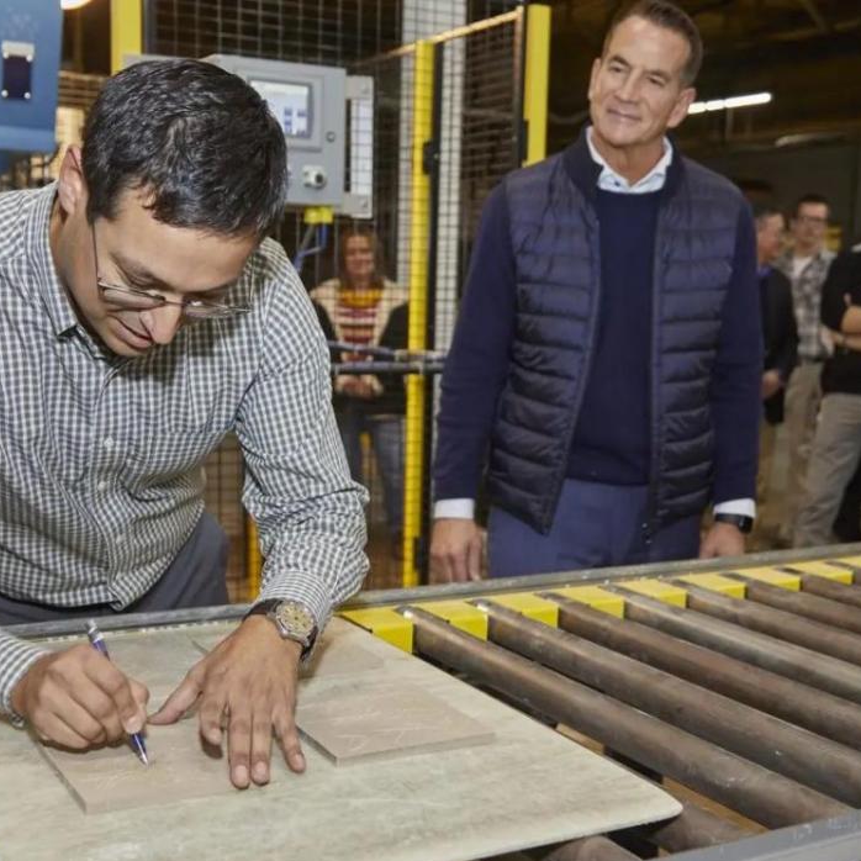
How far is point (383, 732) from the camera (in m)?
1.479
